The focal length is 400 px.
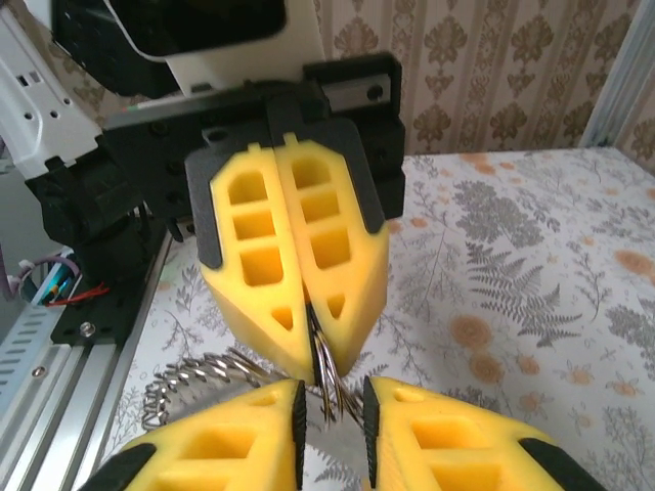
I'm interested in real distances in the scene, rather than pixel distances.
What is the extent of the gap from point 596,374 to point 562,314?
0.069 metres

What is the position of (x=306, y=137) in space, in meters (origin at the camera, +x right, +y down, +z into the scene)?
(-0.007, -0.032, 0.119)

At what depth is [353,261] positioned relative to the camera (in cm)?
10.4

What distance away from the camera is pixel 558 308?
40.9cm

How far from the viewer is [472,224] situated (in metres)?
0.518

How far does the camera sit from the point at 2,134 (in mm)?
317

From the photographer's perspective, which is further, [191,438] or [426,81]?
[426,81]

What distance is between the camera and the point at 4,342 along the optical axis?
382 mm

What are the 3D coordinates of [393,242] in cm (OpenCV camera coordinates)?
(7.7, -0.3, 49.0)

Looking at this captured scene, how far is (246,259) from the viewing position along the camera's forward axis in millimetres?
106

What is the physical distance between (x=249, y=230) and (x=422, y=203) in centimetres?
47.3

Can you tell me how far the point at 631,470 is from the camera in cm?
29.2

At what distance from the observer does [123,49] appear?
20.1cm

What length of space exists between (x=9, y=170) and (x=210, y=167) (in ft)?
2.034

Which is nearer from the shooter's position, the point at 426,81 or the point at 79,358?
the point at 79,358

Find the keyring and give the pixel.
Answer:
(325, 381)

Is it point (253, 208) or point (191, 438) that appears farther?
point (253, 208)

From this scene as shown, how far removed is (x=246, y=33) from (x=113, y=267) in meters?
0.365
